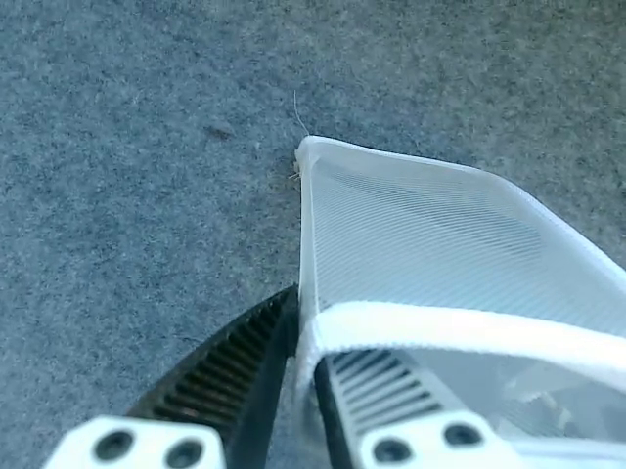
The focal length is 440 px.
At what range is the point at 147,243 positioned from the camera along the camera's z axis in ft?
0.938

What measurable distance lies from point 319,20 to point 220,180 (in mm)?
133

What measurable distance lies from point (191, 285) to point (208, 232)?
36 millimetres

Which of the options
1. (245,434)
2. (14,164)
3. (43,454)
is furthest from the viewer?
(14,164)

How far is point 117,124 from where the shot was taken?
29.8cm

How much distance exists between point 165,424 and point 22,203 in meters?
0.273

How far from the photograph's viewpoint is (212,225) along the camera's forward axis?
0.288m

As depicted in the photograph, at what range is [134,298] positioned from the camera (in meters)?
0.281

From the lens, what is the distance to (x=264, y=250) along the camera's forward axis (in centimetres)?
28.5

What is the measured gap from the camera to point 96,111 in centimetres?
30.0

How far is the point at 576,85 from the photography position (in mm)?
303

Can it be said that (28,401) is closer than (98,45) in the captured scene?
Yes

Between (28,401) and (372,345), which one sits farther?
(28,401)

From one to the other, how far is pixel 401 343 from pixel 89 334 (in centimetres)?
24.3

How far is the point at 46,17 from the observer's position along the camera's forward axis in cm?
31.1

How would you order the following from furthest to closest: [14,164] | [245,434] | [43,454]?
[14,164] > [43,454] > [245,434]

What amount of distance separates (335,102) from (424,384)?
9.62 inches

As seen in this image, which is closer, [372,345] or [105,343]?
[372,345]

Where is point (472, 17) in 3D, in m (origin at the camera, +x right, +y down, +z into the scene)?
(0.113, -0.154, 0.311)

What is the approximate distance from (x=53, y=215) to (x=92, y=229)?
0.028 m

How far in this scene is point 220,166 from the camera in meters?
0.294

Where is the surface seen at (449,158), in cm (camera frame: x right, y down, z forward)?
(9.1, -5.1, 29.4)

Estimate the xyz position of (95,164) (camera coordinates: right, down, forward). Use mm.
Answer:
(-144, -47, 294)
